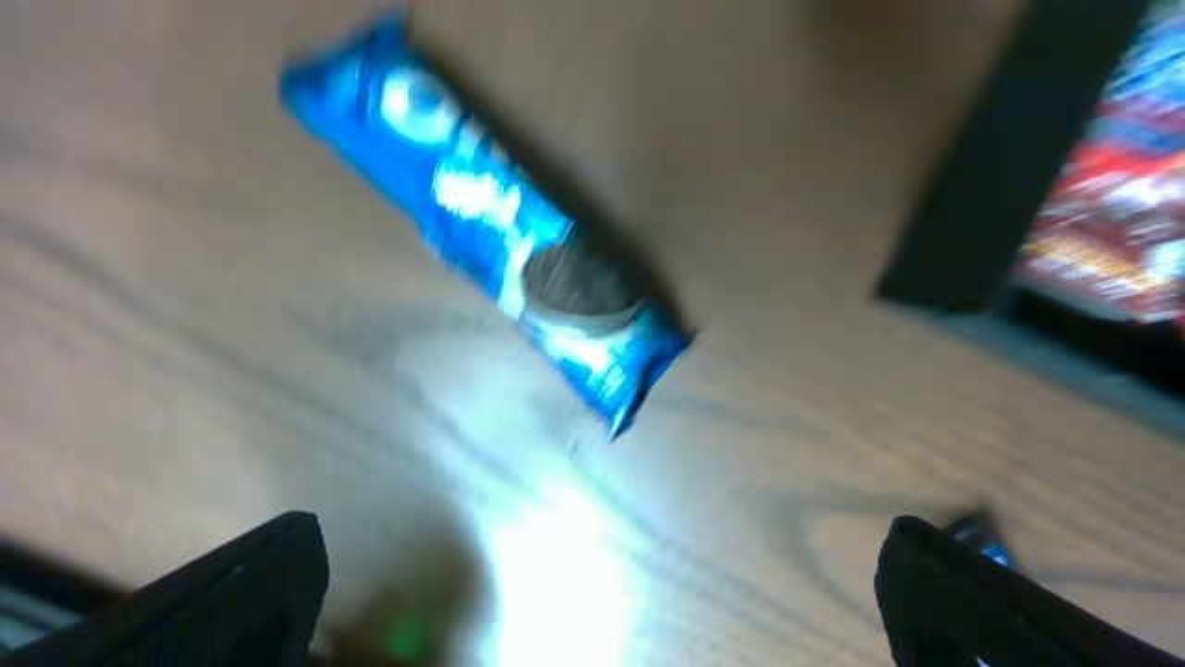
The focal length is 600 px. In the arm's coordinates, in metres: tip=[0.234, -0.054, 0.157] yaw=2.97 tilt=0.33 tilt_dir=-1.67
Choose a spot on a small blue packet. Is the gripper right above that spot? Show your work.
Small blue packet: pixel (363, 93)
Going straight down, the gripper lands at: (603, 381)
Offset right in the picture ≈ -0.089 m
Offset up in the picture ≈ 0.103 m
Picture right, in the arm's axes = (cos(yaw), sin(yaw)) = (cos(2.97), sin(2.97)) = (-0.985, 0.171)
Picture up, in the arm's axes = (-sin(yaw), cos(yaw)) = (-0.171, -0.985)
Move = offset right × picture right + offset up × picture up = -0.089 × (-0.985, 0.171) + 0.103 × (-0.171, -0.985) = (0.070, -0.117) m
Goal = tip + move = (0.234, -0.054) + (0.070, -0.117) = (0.304, -0.171) m
Length of the move = √(0.070² + (-0.117)²) = 0.136 m
Lined up (within 0.02 m)? 0.136 ≥ 0.02, so no
